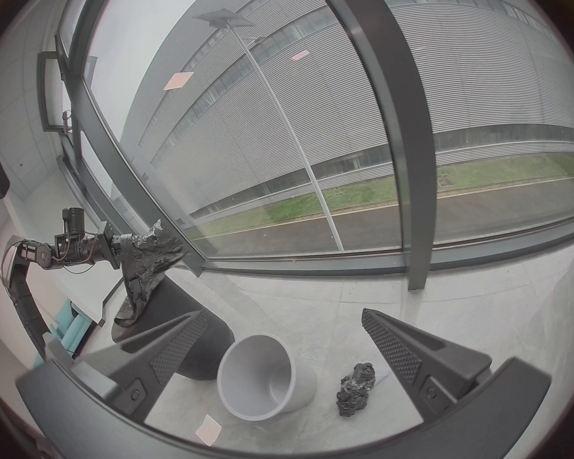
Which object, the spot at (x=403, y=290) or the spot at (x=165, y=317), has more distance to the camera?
the spot at (x=403, y=290)
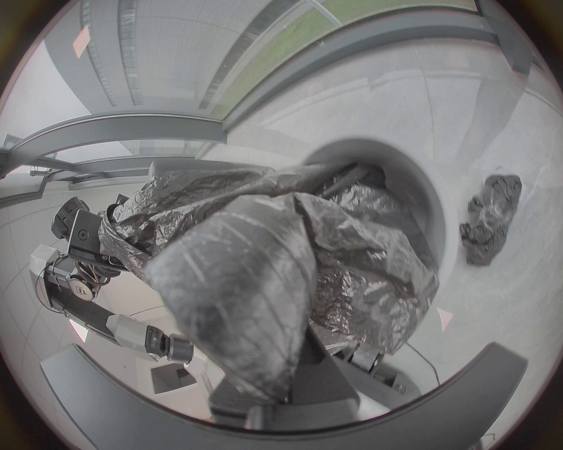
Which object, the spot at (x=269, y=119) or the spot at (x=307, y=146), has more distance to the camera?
the spot at (x=269, y=119)
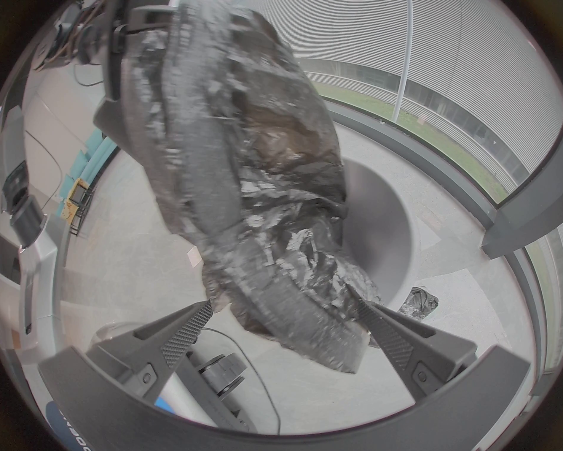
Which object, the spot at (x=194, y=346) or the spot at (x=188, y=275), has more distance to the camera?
the spot at (x=188, y=275)
